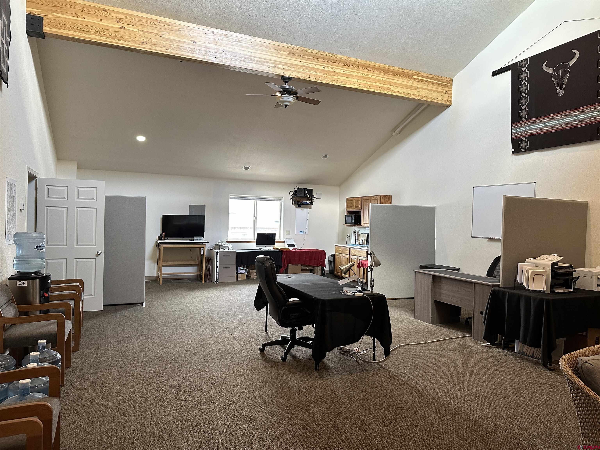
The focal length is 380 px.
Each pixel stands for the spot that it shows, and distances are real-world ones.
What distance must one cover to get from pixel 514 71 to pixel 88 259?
6.85 metres

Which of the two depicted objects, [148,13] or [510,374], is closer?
[510,374]

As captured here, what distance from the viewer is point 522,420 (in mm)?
2762

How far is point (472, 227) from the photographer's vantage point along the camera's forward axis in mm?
6332

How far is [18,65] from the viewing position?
12.4ft

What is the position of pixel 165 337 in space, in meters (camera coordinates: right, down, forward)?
(-1.59, 1.34, 4.50)

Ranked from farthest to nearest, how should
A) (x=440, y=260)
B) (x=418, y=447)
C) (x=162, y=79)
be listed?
(x=440, y=260), (x=162, y=79), (x=418, y=447)

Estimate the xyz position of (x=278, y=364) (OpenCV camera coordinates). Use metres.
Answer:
(-0.21, 1.37, 3.73)

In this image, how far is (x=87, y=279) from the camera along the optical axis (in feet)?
18.3

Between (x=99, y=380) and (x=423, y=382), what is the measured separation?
2.83 m

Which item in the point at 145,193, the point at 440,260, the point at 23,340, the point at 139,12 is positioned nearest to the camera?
the point at 23,340

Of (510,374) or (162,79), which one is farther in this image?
(162,79)

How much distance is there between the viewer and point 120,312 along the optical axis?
5660 millimetres

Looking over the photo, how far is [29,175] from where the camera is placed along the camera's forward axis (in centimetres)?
499

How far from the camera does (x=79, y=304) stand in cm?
409

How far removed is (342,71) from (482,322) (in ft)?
13.4

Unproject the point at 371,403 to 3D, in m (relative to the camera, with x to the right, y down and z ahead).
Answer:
(0.56, 1.39, 2.96)

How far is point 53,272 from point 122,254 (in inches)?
37.7

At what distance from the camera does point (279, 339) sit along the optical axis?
4188mm

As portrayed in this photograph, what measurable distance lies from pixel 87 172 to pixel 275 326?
5925mm

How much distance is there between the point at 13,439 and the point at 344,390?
2.30 meters

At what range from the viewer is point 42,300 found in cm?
356

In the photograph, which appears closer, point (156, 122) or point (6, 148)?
point (6, 148)
